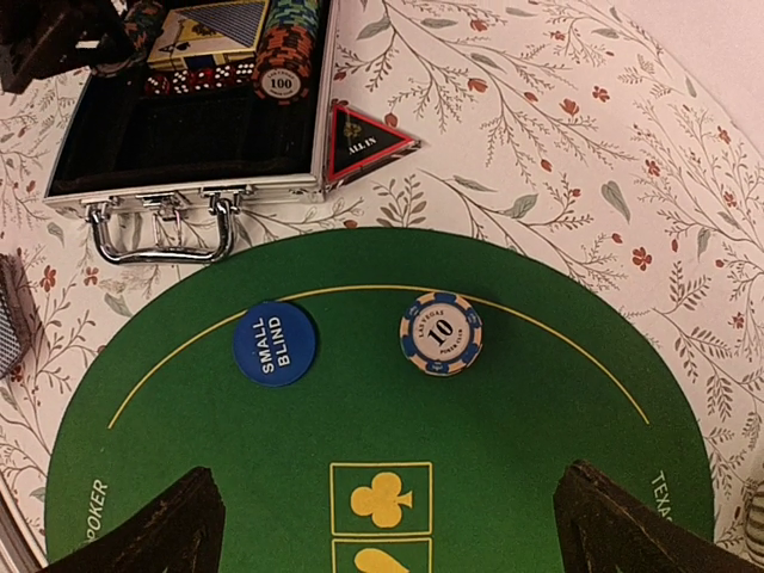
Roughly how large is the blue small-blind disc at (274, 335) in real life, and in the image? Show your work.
Physical span ~ 4.7 cm
Opposite edges: (274, 302), (274, 386)
Span in the image = 386 - 302 = 84 px
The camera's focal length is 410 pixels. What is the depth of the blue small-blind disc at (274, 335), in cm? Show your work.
Depth = focal length * physical span / span in the image = 410 * 4.7 / 84 = 22.9 cm
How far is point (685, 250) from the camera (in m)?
0.243
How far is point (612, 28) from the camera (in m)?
0.301
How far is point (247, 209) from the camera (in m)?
0.245
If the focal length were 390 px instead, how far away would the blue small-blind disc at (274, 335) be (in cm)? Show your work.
Depth = focal length * physical span / span in the image = 390 * 4.7 / 84 = 21.8 cm
